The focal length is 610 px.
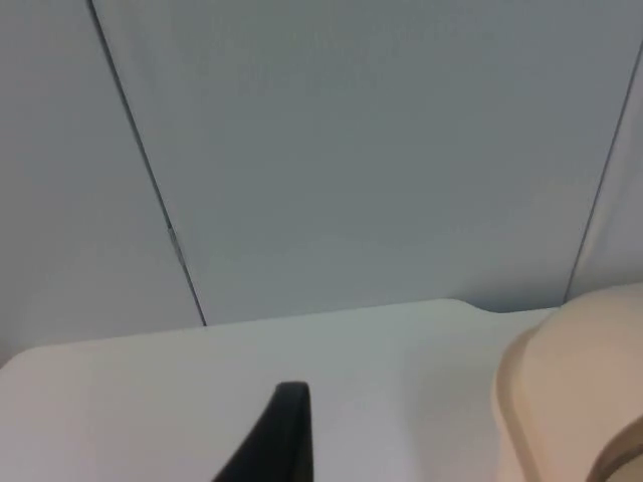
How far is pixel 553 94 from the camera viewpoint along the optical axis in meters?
0.495

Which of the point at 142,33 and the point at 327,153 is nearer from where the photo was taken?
the point at 142,33

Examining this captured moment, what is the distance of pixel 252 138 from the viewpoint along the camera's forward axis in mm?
495

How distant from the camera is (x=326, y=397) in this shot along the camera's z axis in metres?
0.593

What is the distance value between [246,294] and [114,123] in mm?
230

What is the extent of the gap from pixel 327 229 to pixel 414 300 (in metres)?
0.150

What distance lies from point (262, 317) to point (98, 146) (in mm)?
259

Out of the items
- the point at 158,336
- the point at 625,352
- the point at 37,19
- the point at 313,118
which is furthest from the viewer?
the point at 158,336

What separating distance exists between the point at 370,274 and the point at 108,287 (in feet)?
0.853

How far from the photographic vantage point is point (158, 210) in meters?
0.541

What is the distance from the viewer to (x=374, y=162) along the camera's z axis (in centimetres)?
52.5

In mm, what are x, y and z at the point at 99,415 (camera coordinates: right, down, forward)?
(-217, 157, 598)

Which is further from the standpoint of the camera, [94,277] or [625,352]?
[94,277]

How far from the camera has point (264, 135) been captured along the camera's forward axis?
19.47 inches

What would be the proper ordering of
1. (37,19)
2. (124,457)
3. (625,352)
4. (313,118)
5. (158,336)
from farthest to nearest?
(158,336) > (124,457) > (313,118) > (37,19) > (625,352)

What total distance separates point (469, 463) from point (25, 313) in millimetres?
451

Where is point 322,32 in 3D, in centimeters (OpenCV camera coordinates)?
(-0.2, -15.5, 43.6)

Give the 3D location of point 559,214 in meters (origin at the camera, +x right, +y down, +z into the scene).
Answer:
(0.223, -0.036, 0.593)

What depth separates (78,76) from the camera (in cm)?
44.3

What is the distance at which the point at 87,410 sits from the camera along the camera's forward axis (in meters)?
0.603

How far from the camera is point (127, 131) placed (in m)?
0.480

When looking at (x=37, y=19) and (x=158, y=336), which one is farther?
(x=158, y=336)

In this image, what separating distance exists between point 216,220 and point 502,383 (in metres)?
0.280
